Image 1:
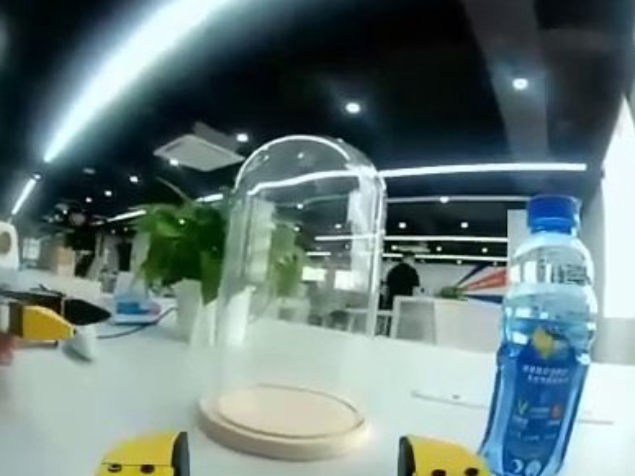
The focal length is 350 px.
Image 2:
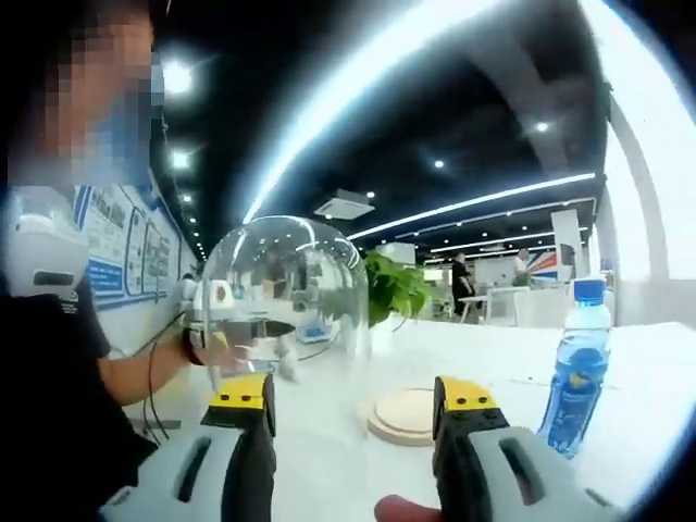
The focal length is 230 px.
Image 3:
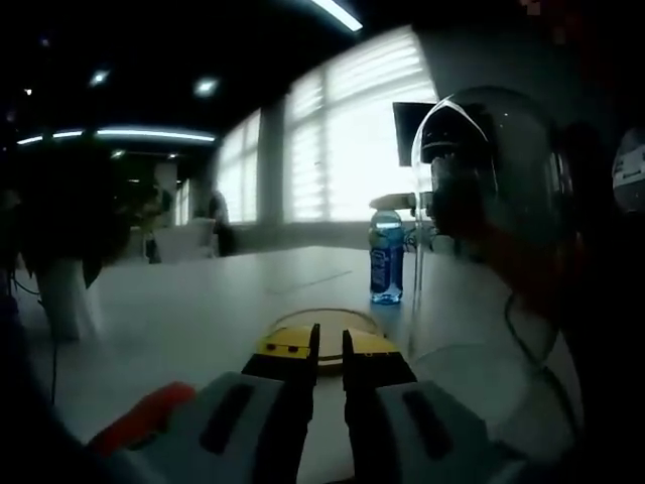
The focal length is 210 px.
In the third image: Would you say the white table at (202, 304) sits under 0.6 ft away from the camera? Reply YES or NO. NO
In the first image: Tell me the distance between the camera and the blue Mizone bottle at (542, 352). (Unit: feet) Relative to the camera, the blue Mizone bottle at (542, 352) sits at a depth of 0.5 ft.
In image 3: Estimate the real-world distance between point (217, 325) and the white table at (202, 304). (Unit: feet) The distance separating point (217, 325) and the white table at (202, 304) is roughly 0.4 ft.
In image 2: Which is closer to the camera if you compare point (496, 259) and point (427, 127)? Comparing point (496, 259) with point (427, 127), the nearer to the camera is point (427, 127).
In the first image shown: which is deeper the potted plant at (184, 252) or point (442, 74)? Between the potted plant at (184, 252) and point (442, 74), the greater distance from the camera belongs to point (442, 74).
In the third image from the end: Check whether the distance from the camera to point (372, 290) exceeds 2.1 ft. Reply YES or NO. NO
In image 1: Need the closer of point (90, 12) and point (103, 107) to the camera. Looking at point (90, 12) and point (103, 107), what sits nearer the lens is point (90, 12).
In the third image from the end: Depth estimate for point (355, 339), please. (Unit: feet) The camera is separated from point (355, 339) by 0.9 ft.
